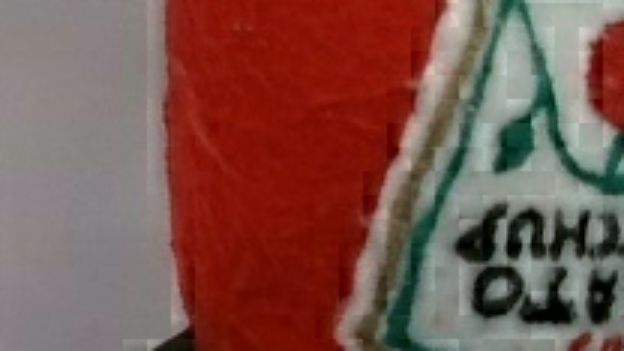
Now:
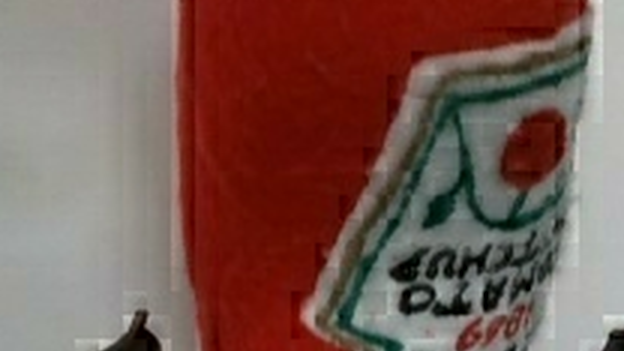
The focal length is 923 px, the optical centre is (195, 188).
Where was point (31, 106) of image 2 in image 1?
out of view
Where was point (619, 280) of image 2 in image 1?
out of view
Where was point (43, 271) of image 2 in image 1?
out of view
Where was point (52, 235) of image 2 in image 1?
out of view
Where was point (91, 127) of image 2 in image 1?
out of view
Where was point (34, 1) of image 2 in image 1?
out of view
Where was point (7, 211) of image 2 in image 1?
out of view
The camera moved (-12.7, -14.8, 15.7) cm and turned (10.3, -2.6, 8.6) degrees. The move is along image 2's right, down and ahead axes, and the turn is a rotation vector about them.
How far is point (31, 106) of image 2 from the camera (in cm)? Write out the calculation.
Same point in image 1: out of view, so can't triangulate
Depth by eye ≈ 19.5 cm
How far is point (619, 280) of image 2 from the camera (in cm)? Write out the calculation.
Same point in image 1: out of view, so can't triangulate
Depth by eye ≈ 19.9 cm
